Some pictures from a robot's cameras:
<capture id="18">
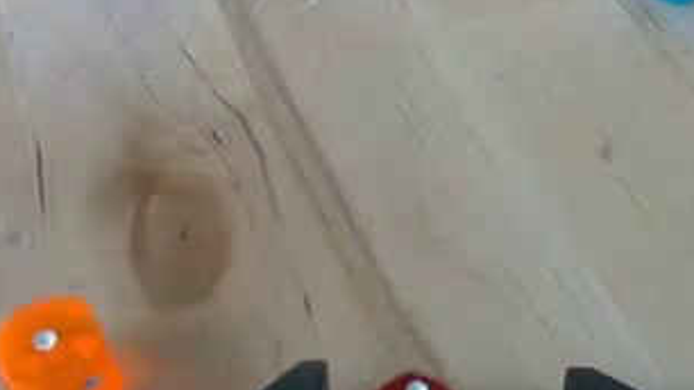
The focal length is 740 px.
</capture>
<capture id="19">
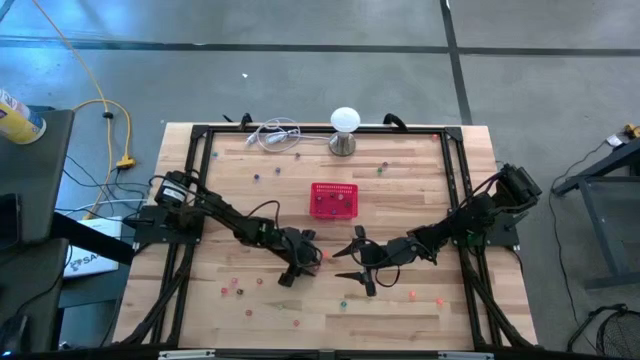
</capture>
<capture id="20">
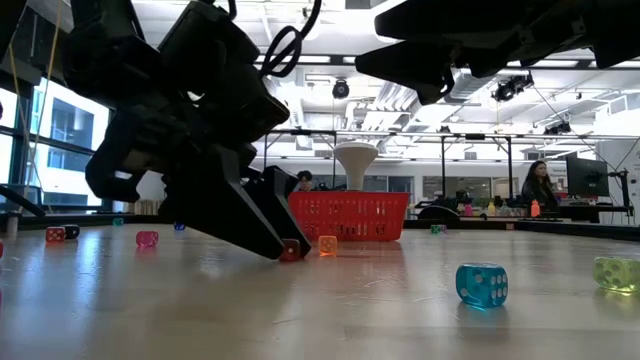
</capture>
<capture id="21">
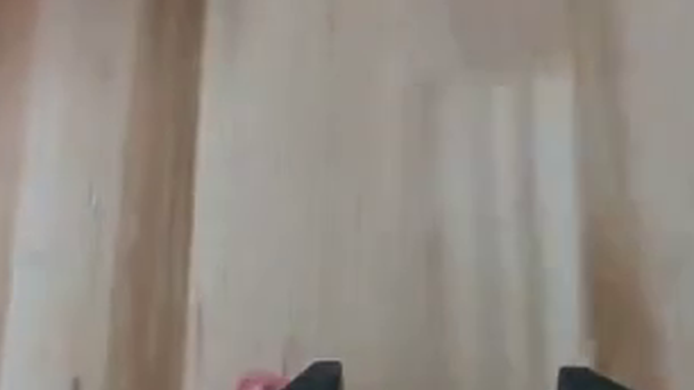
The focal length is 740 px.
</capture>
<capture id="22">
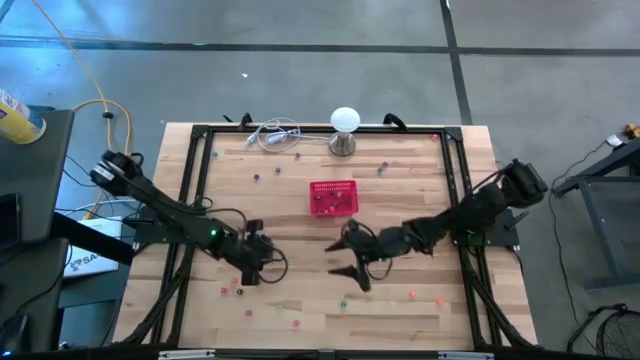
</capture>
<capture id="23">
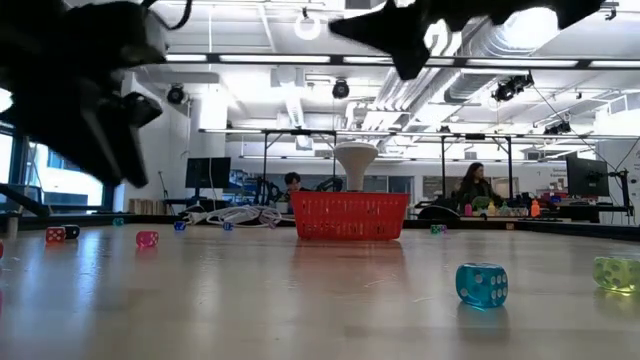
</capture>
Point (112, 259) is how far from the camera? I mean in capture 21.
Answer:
The distance between the camera and point (112, 259) comes out to 17.8 centimetres.
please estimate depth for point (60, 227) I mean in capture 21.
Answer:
The camera sees point (60, 227) at a depth of 18.3 centimetres.
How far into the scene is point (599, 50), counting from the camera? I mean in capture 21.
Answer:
The camera sees point (599, 50) at a depth of 17.8 centimetres.
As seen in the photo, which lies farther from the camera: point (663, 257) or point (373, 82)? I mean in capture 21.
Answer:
Seen from the camera, of point (663, 257) and point (373, 82) the further one is point (373, 82).
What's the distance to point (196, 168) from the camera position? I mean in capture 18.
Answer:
As far as I can tell, point (196, 168) is 13.8 centimetres from the camera.
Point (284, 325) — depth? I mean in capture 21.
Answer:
The distance from the camera to point (284, 325) is 16.6 centimetres.
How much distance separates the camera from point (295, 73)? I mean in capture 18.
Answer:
Point (295, 73) appears at a camera distance of 15.5 centimetres.
